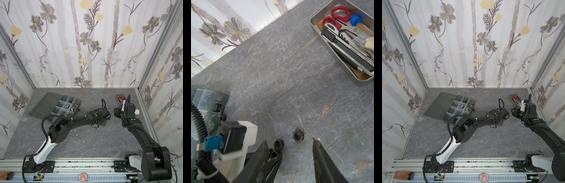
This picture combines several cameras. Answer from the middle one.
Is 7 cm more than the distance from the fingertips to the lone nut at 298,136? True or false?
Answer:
False.
